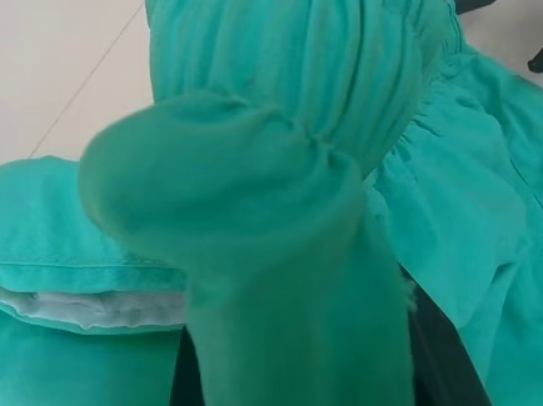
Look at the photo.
Q1. Which is nearer to the camera, would you say: the surface at (389, 116) or the surface at (73, 336)? Answer in a sentence.
A1. The surface at (389, 116) is nearer.

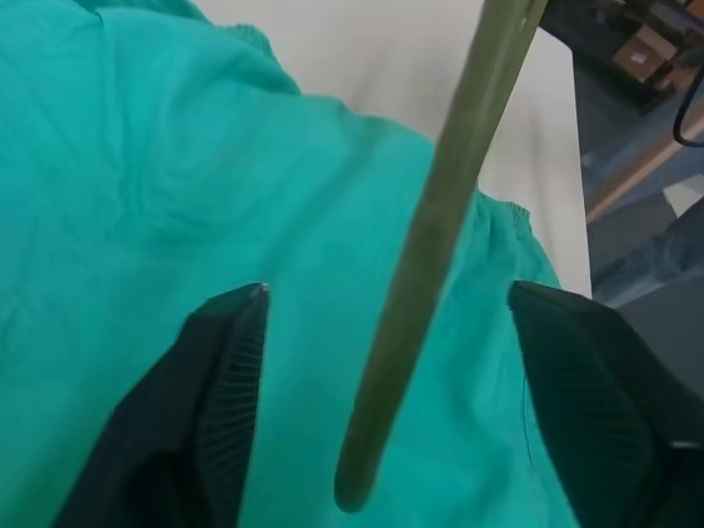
Q2. Which is nearer to the camera, would you say: the surface at (545, 375) or the surface at (525, 503)? Answer in a sentence.
A2. The surface at (545, 375) is nearer.

